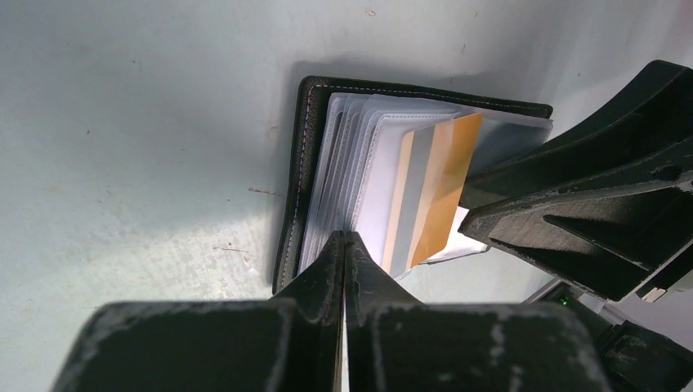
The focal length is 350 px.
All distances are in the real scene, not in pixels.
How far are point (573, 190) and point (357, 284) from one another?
11.5 cm

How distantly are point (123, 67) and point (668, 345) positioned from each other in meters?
0.520

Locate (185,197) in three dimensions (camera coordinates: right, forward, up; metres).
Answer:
(-0.058, 0.124, 0.000)

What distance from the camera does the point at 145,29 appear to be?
9.5cm

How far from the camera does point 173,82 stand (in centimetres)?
10.5

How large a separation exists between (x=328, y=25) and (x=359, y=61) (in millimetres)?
19

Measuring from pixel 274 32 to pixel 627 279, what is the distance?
0.187 metres

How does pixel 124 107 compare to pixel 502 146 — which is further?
pixel 502 146

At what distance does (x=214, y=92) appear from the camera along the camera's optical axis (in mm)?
113

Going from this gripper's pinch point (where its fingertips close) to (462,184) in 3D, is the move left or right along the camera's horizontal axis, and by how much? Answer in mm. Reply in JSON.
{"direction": "right", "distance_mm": 61}

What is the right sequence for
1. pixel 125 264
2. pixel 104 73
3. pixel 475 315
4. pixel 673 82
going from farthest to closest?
1. pixel 673 82
2. pixel 125 264
3. pixel 104 73
4. pixel 475 315

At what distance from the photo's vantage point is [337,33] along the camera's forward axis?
0.413 ft

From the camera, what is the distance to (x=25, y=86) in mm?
88

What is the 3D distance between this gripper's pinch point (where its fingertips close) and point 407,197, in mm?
34

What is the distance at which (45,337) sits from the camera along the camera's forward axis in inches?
4.77

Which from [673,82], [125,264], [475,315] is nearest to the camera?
[475,315]

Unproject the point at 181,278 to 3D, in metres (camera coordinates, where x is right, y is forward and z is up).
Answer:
(-0.067, 0.139, -0.032)

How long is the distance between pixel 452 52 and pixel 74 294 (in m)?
0.178

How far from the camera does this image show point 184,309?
34mm

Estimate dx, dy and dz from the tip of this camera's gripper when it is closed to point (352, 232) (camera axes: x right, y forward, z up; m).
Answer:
(0.003, -0.006, 0.004)

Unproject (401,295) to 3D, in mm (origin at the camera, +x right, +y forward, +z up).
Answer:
(13, 83, -23)

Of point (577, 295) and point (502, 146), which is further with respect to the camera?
point (577, 295)

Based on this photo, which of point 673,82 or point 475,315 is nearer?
point 475,315

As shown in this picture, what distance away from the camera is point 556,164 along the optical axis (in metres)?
0.175

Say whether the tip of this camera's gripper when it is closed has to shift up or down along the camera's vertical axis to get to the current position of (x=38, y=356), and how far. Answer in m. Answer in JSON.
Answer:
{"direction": "down", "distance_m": 0.039}

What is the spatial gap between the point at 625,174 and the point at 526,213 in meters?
0.041

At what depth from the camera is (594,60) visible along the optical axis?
0.763ft
